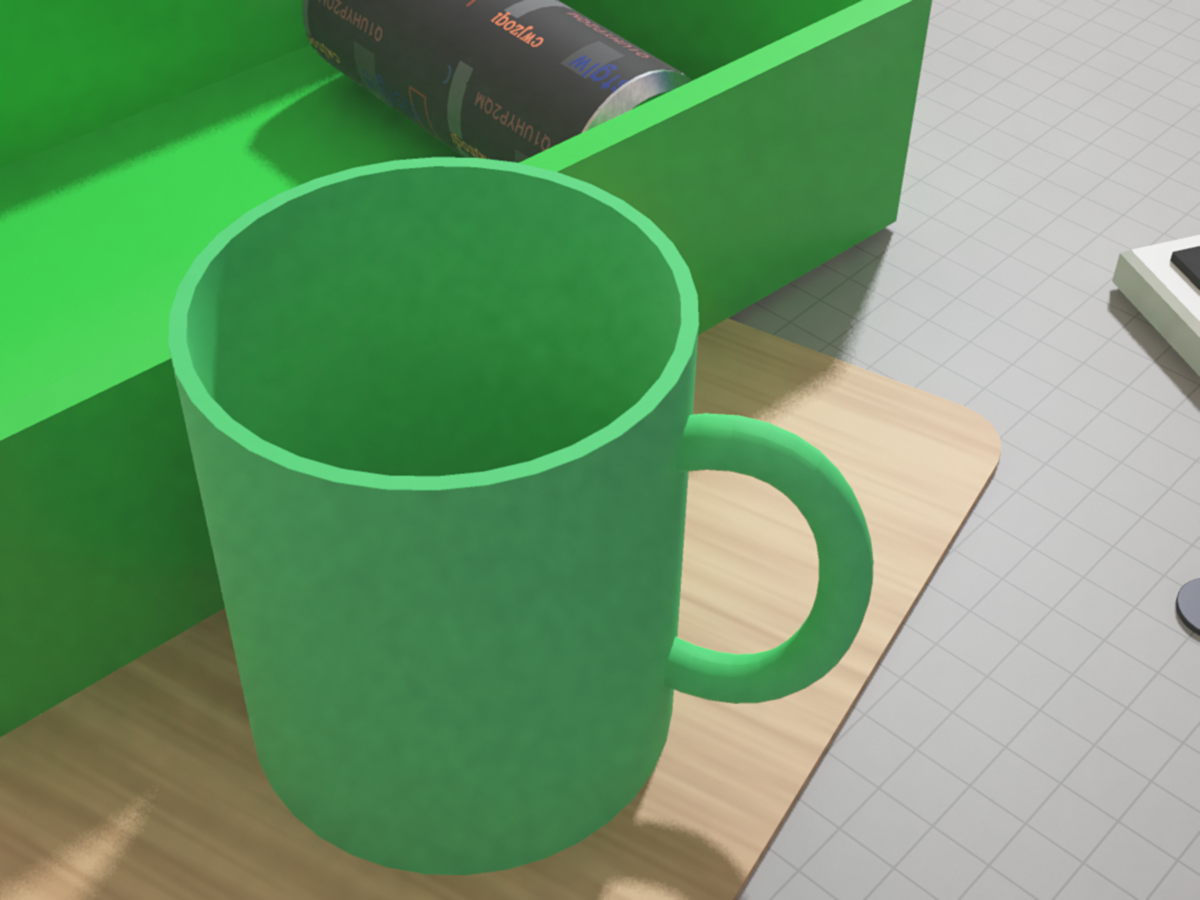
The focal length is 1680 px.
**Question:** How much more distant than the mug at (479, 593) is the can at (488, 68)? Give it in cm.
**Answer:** 18.8cm

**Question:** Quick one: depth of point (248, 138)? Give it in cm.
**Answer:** 51.9cm

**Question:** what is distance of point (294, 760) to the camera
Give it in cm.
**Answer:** 32.6cm

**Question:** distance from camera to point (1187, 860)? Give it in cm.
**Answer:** 34.1cm

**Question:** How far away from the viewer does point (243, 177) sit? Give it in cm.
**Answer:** 50.3cm

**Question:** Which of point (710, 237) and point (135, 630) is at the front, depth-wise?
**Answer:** Point (135, 630)

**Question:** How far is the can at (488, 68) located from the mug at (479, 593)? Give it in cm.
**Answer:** 22.9cm

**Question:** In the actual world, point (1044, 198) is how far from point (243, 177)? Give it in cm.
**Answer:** 24.2cm

